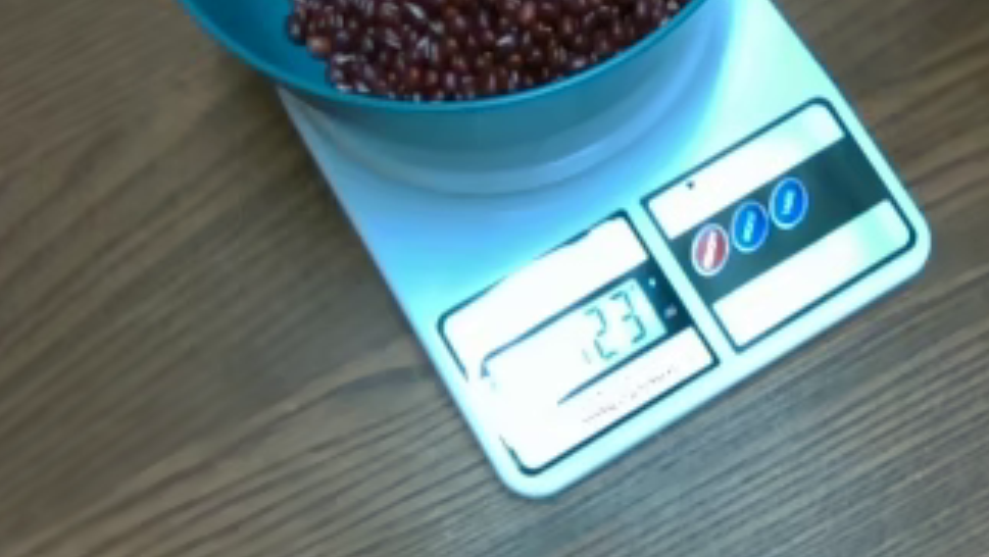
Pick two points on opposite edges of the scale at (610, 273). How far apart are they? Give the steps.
Actual size ≈ 15.2 cm
Edge pixels: (398, 305), (813, 62)
Size in the image = √((813 - 398)² + (305 - 62)²) = 481 px
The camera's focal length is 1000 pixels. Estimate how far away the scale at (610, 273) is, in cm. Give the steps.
Distance from the camera = focal length · actual size / size in the image = 1000 · 15.2 / 481 = 31.6 cm
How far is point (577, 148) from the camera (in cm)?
29.6
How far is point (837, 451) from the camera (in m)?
0.31
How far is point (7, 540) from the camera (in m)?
0.32
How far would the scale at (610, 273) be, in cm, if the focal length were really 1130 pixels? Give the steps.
Distance from the camera = focal length · actual size / size in the image = 1130 · 15.2 / 481 = 35.7 cm
